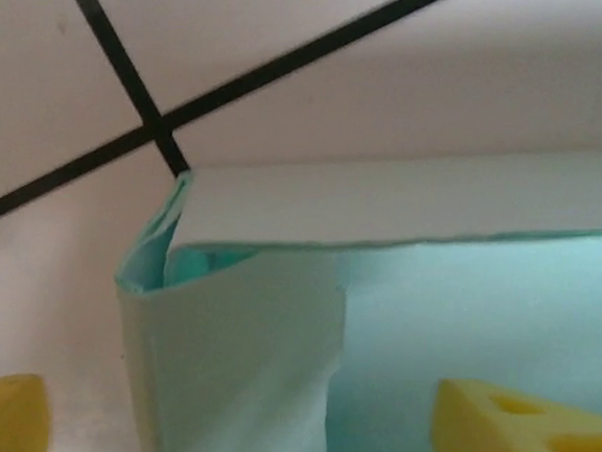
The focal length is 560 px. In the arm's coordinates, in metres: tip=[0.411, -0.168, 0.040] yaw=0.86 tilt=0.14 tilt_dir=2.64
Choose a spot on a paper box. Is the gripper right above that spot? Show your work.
Paper box: pixel (450, 295)
Where the gripper would land: (243, 308)
Offset right in the image ~ 0.045 m
Offset up in the image ~ 0.004 m
Image right, in the arm's axes = (cos(yaw), sin(yaw)) = (cos(0.86), sin(0.86)) = (0.652, 0.758)
Image up, in the arm's axes = (-sin(yaw), cos(yaw)) = (-0.758, 0.652)
Move = offset right * image right + offset up * image up = 0.045 * (0.652, 0.758) + 0.004 * (-0.758, 0.652) = (0.026, 0.037) m
Goal = tip + move = (0.411, -0.168) + (0.026, 0.037) = (0.437, -0.131) m
Length of the move = sqrt(0.026**2 + 0.037**2) = 0.045 m
Lined up (within 0.02 m)? 0.045 >= 0.02, so no
